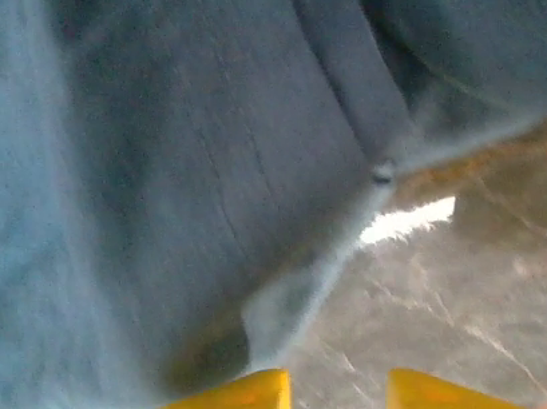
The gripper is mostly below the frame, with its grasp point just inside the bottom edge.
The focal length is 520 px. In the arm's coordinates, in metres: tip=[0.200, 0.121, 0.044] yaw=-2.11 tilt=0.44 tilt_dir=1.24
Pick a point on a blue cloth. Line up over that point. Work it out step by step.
Blue cloth: pixel (175, 83)
Where the gripper would land: (397, 285)
Error right in the picture ≈ -0.035 m
Error up in the picture ≈ 0.049 m
Picture right, in the arm's axes = (cos(yaw), sin(yaw)) = (cos(-2.11), sin(-2.11)) = (-0.513, -0.858)
Picture up, in the arm's axes = (-sin(yaw), cos(yaw)) = (0.858, -0.513)
Move = error right · picture right + error up · picture up = -0.035 · (-0.513, -0.858) + 0.049 · (0.858, -0.513) = (0.060, 0.005) m
New position = tip + move = (0.200, 0.121) + (0.060, 0.005) = (0.260, 0.126) m
Length of the move = √(0.060² + 0.005²) = 0.060 m
Lined up before the move (within 0.02 m)? 0.060 ≥ 0.02, so no
